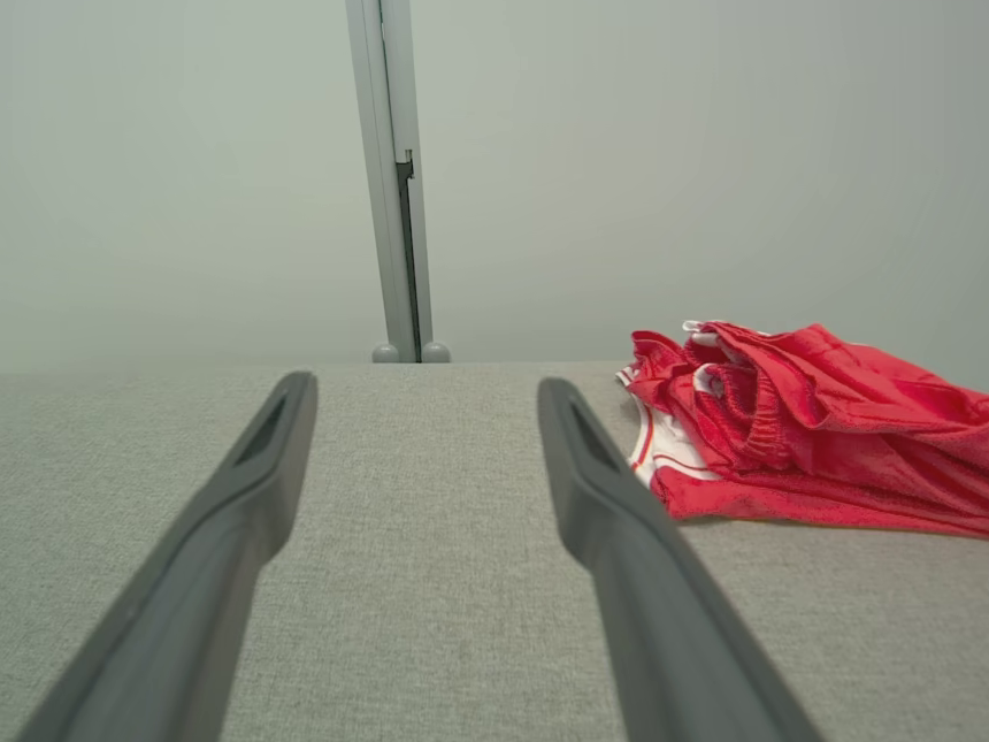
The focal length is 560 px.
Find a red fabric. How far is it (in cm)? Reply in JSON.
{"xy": [842, 440], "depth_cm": 28.0}
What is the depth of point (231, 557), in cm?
7.1
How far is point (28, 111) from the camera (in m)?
0.717
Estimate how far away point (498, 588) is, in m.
0.267
